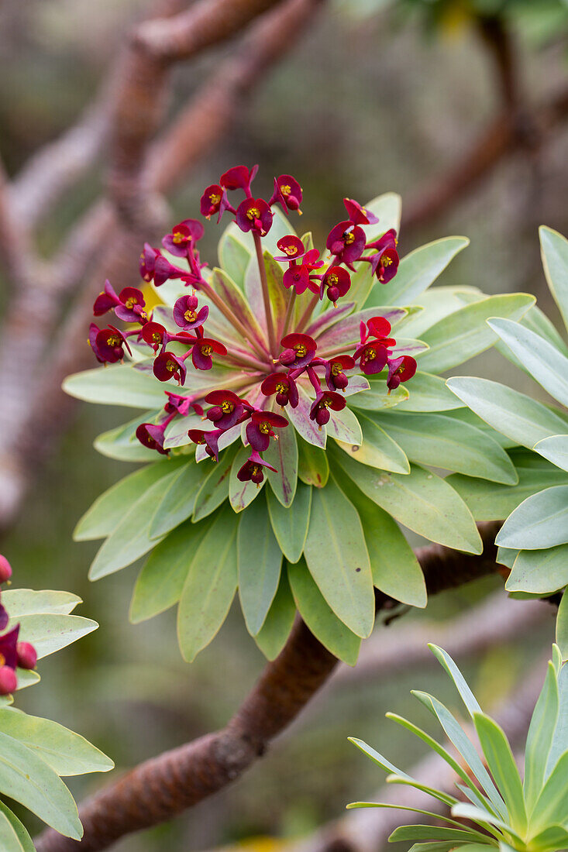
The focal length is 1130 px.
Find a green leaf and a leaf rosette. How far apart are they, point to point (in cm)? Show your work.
Green leaf: pixel (208, 585), depth ≈ 44.2 cm
Leaf rosette: pixel (289, 423), depth ≈ 42.7 cm
Gap across the image ≈ 7.1 cm
Depth gap = 44.2 − 42.7 = 1.5 cm
Total distance = √(gap across the image² + depth gap²) = √(7.1² + 1.5²) = 7.3 cm
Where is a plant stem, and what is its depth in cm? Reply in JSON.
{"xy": [265, 296], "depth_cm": 43.2}
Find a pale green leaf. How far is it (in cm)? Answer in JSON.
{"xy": [340, 558], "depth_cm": 41.9}
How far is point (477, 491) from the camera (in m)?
0.428
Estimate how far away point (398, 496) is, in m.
0.420
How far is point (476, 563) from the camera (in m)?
0.456
